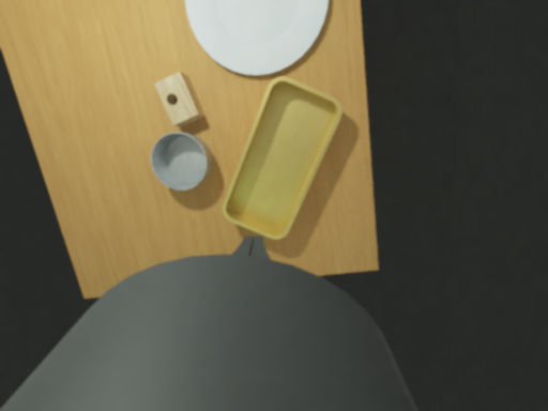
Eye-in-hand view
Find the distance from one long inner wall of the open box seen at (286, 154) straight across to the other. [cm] Around 11.3 cm
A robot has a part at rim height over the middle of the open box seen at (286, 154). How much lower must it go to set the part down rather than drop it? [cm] Around 4.4 cm
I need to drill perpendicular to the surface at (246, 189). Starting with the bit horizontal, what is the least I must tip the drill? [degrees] Around 90°
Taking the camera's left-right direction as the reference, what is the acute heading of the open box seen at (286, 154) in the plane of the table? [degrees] Around 67°
